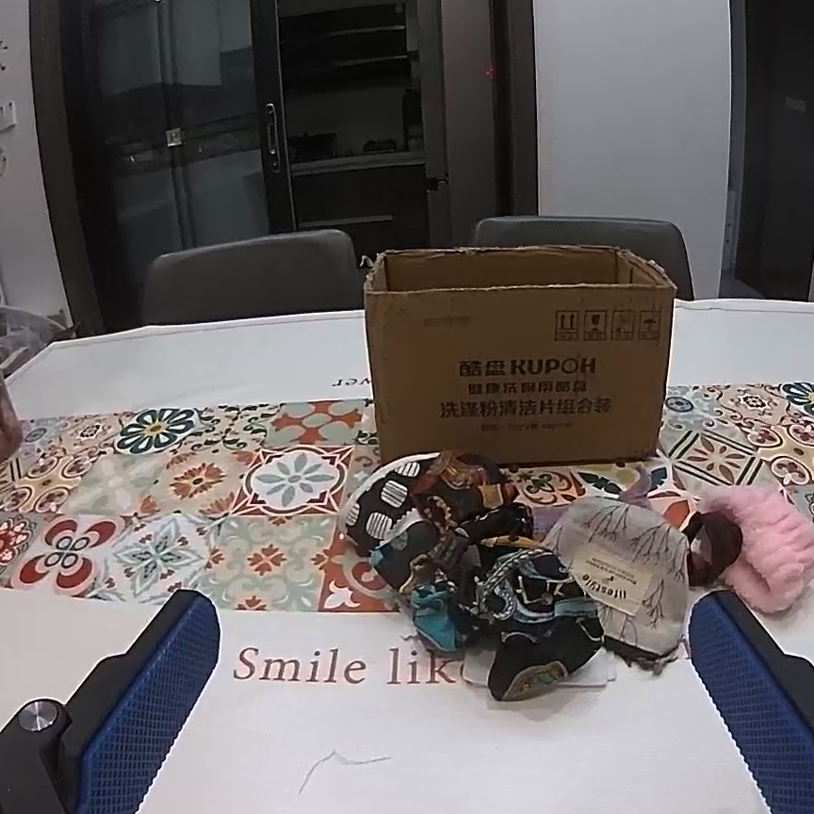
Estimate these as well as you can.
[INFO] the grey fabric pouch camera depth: 32.3 cm
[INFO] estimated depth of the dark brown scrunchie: 33.0 cm
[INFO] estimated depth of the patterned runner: 47.0 cm
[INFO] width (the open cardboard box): 23.0 cm
